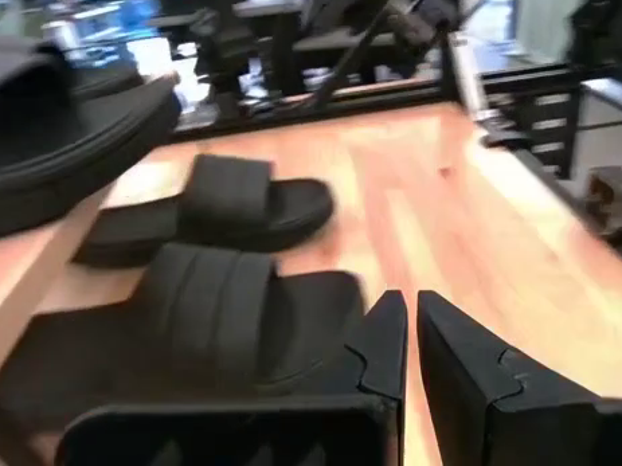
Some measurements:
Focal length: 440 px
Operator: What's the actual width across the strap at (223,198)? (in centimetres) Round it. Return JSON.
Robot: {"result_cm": 8}
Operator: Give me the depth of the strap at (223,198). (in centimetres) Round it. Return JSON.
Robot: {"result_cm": 40}
